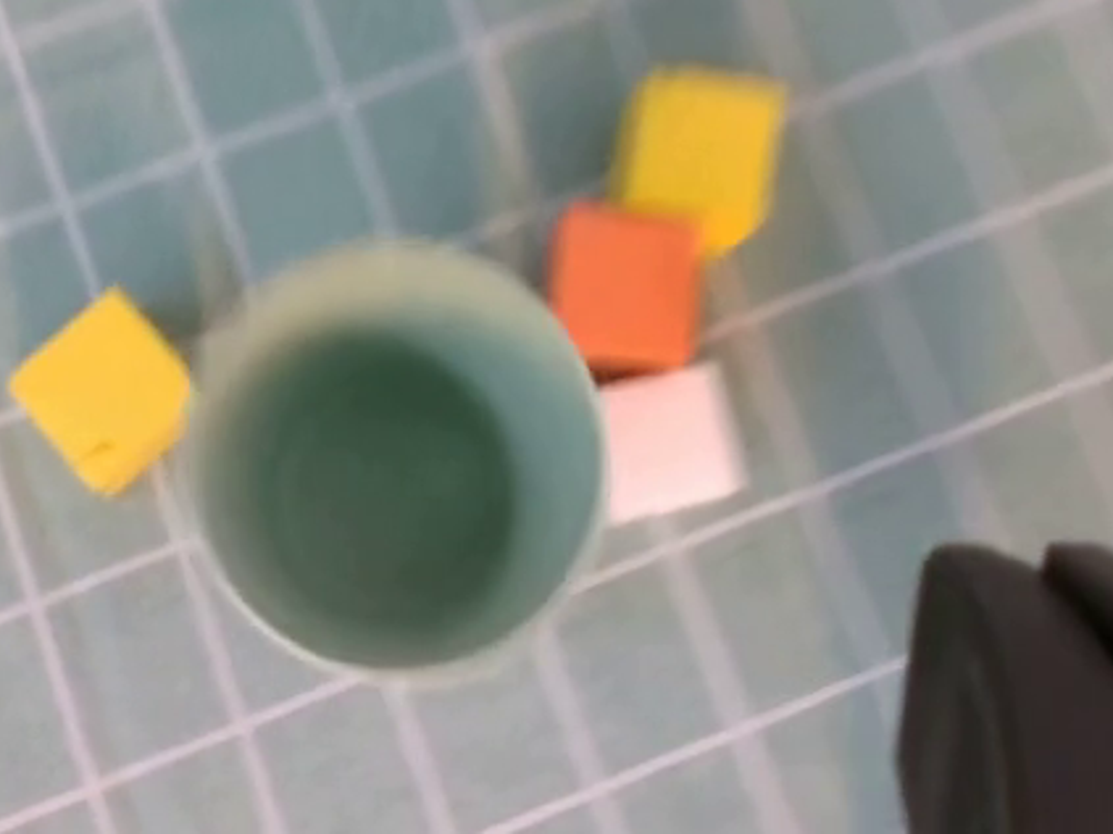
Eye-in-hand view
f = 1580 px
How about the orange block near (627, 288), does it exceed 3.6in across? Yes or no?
no
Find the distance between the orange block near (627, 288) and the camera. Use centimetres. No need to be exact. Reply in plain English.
The z-distance from the camera to the orange block near (627, 288) is 39cm.
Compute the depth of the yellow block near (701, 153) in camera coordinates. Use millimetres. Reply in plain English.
In this image, the depth of the yellow block near (701, 153) is roughly 404mm.
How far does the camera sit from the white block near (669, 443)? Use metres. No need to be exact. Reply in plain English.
The estimated depth of the white block near (669, 443) from the camera is 0.39m.
